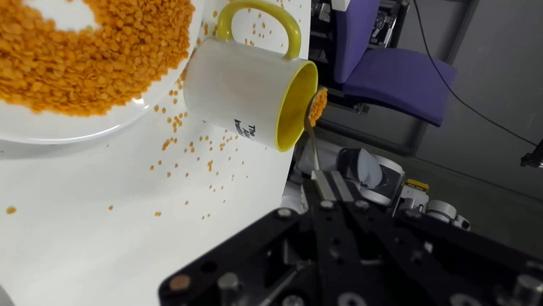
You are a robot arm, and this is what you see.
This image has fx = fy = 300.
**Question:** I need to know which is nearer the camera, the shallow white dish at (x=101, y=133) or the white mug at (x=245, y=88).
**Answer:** the shallow white dish

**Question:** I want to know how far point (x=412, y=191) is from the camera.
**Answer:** approximately 1.716 m

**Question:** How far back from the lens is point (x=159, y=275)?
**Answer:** approximately 0.332 m

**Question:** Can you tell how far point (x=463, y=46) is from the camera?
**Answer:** approximately 2.367 m

